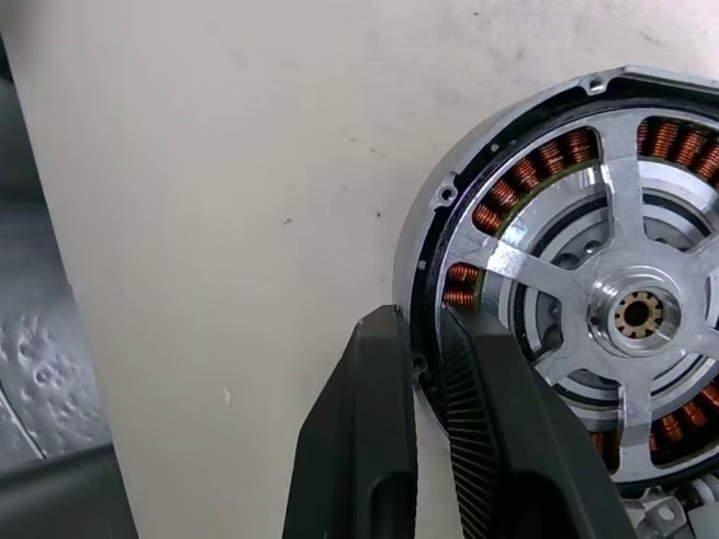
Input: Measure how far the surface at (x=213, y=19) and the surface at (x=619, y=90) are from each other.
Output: 96 mm
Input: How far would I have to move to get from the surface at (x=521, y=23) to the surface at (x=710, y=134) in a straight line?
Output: 64 mm
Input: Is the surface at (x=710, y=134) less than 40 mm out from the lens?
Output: nope
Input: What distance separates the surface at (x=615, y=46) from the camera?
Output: 136 mm
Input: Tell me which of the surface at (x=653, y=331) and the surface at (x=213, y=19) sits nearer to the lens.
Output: the surface at (x=653, y=331)
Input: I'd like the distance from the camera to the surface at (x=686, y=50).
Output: 138 mm
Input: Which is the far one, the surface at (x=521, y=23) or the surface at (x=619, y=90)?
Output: the surface at (x=521, y=23)
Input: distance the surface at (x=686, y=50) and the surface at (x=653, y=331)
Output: 94 mm
